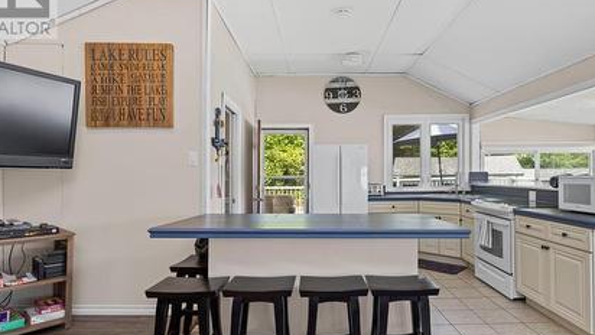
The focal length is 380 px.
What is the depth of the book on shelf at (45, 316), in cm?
289.6
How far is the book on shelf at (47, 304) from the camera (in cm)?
298.8
